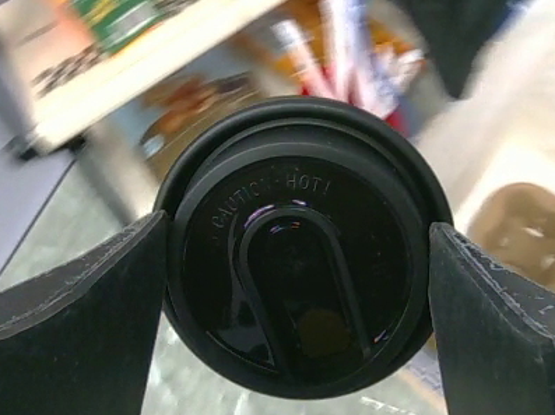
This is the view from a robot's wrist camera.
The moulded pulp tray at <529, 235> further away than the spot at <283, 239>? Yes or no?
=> yes
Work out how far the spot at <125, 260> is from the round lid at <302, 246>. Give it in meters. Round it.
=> 0.05 meters
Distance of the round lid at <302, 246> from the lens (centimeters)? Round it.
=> 15 centimeters
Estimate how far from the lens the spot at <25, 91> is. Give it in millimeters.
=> 575 millimeters
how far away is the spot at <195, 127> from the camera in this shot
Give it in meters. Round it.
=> 0.70 meters
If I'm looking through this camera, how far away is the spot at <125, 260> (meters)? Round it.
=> 0.12 meters
